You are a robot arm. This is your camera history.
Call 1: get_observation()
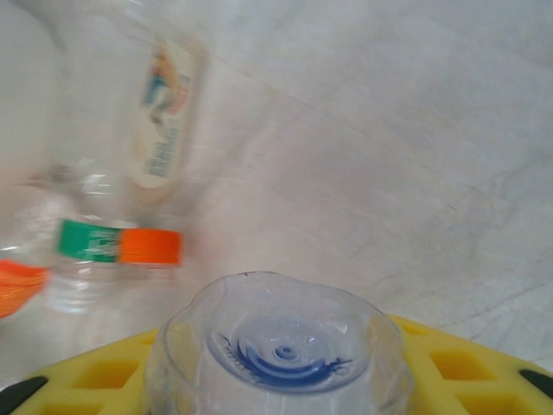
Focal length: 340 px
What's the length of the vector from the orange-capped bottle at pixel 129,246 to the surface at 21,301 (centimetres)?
11.7

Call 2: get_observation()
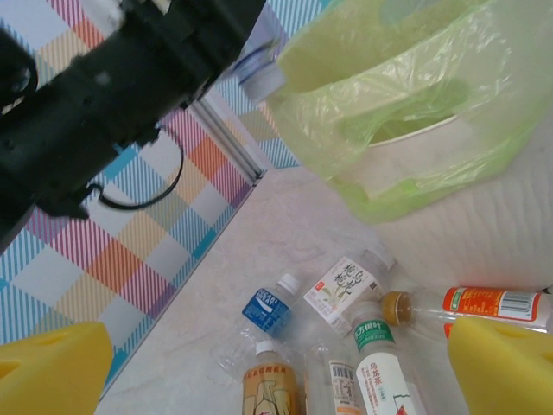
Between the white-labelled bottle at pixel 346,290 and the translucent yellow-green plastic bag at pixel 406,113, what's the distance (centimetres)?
26.4

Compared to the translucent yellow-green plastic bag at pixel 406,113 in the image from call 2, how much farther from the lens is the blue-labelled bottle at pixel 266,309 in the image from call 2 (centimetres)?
25.3

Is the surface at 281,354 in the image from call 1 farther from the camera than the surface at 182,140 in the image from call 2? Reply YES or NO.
NO

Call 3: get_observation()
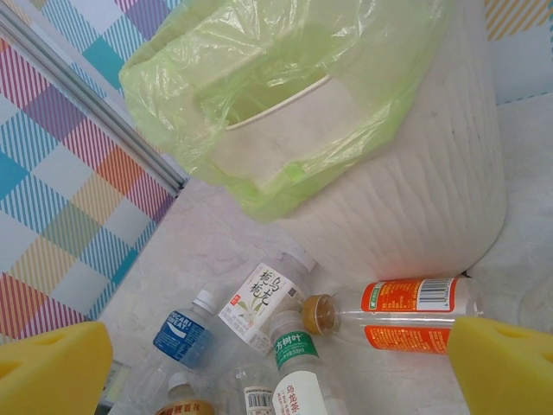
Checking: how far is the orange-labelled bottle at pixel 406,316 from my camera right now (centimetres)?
26.4

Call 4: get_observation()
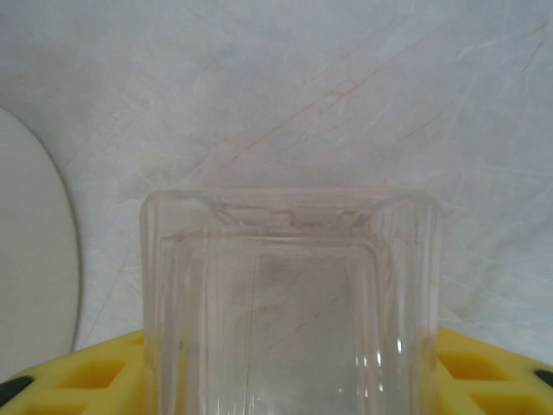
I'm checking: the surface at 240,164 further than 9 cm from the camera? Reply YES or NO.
YES

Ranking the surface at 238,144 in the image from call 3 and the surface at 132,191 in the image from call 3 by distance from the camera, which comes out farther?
surface at 132,191 in the image from call 3

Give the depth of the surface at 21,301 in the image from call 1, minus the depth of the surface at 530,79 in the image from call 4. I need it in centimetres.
10.0

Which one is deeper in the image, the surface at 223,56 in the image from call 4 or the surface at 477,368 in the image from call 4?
surface at 223,56 in the image from call 4

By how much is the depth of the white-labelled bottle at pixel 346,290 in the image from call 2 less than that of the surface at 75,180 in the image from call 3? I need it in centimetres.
29.9

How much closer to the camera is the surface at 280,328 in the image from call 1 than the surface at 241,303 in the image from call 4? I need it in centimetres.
5.0

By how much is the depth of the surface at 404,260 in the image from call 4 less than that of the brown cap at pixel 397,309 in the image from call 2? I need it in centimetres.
25.4

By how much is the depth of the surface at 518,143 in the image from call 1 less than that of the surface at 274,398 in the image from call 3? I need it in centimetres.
14.6

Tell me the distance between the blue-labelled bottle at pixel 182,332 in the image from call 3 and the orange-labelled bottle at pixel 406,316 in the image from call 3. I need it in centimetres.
26.4

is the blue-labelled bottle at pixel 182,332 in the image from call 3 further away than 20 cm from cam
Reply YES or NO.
YES

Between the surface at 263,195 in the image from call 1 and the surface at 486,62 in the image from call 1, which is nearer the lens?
surface at 486,62 in the image from call 1

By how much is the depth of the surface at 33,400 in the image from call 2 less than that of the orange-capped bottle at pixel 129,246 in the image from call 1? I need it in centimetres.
9.9

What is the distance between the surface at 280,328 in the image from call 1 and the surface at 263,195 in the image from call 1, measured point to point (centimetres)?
10.7

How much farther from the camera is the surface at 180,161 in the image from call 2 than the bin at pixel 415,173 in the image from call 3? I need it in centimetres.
61.3

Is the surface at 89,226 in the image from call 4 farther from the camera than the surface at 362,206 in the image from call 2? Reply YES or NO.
NO

